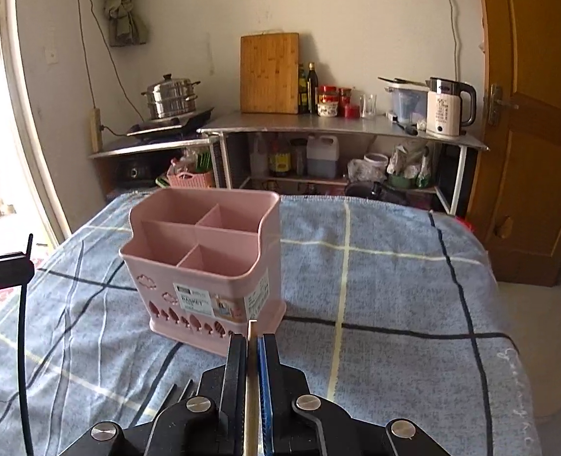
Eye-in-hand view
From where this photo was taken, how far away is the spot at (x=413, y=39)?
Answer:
1210 mm.
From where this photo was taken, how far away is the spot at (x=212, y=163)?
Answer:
1335 mm.
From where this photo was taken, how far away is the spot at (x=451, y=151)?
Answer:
1313 mm.
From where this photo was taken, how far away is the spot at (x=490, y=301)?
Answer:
323 mm.
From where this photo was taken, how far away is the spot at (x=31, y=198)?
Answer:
1142 mm.
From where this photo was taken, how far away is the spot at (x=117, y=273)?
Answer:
412 mm.
